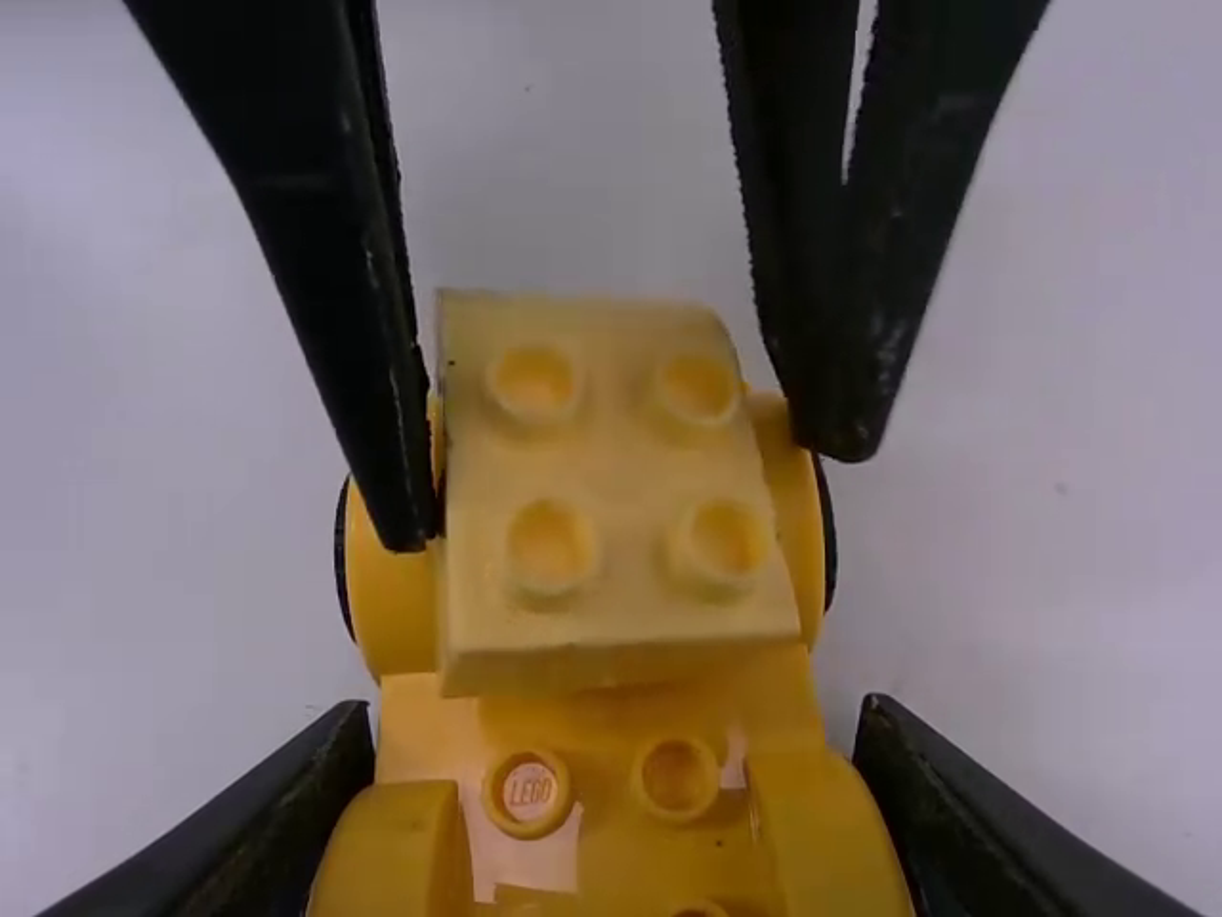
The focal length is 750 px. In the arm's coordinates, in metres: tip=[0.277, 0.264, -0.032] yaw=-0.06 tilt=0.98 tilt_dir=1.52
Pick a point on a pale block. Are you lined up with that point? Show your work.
Pale block: pixel (594, 469)
Spot straight below the gripper: (618, 742)
Error right in the picture ≈ -0.002 m
Error up in the picture ≈ 0.019 m
Picture right, in the arm's axes = (cos(yaw), sin(yaw)) = (cos(-0.06), sin(-0.06)) = (0.998, -0.060)
Picture up, in the arm's axes = (-sin(yaw), cos(yaw)) = (0.060, 0.998)
Move = error right × picture right + error up × picture up = -0.002 × (0.998, -0.060) + 0.019 × (0.060, 0.998) = (-0.001, 0.019) m
Target = tip + move = (0.277, 0.264) + (-0.001, 0.019) = (0.276, 0.283) m
Length of the move = √((-0.001)² + 0.019²) = 0.019 m
Lined up (within 0.02 m)? 0.019 < 0.02, so yes
